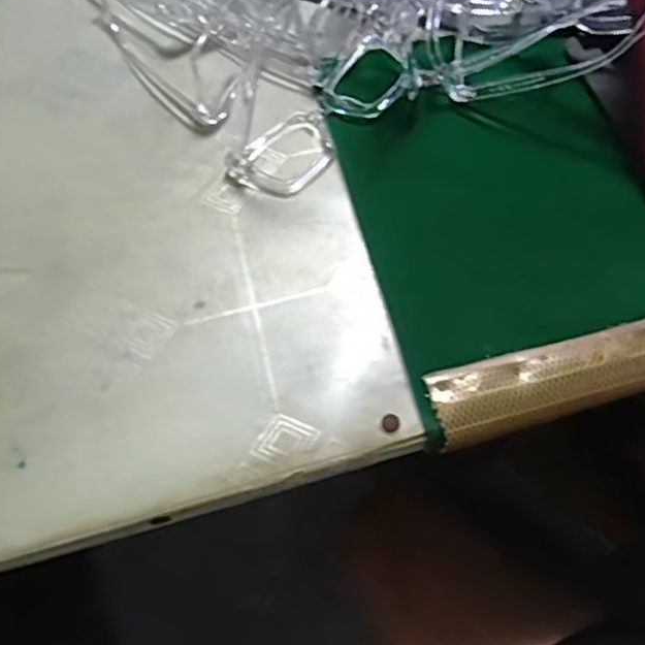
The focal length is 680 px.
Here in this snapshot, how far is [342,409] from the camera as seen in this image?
355mm

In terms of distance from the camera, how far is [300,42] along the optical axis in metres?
0.457

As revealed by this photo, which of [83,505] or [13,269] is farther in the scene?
[13,269]

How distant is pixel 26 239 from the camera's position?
1.381 feet

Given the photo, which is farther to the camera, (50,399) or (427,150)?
(427,150)

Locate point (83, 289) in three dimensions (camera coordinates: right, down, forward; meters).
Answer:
(-0.133, -0.019, 0.400)

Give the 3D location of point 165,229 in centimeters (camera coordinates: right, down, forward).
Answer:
(-9.2, -5.6, 41.5)

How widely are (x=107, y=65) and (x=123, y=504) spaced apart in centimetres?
30.4

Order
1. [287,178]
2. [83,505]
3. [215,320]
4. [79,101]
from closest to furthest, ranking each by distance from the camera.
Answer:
[83,505] < [215,320] < [287,178] < [79,101]

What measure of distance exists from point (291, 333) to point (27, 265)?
15.9 centimetres

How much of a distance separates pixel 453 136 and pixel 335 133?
0.250ft

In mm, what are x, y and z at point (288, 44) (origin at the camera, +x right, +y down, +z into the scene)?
(-22, -189, 459)

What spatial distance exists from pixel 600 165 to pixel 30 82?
0.385 meters

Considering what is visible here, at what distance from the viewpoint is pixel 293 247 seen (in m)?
0.403

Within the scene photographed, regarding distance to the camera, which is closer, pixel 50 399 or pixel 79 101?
pixel 50 399

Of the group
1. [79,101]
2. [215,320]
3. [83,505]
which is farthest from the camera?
[79,101]

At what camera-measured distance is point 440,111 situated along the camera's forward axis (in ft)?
1.431

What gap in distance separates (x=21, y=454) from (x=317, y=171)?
8.86 inches

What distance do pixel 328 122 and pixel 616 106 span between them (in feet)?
0.628

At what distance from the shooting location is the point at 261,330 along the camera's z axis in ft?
1.249

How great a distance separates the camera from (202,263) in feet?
1.324

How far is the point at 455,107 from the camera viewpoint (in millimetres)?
436

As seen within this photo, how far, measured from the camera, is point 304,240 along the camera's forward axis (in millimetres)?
404
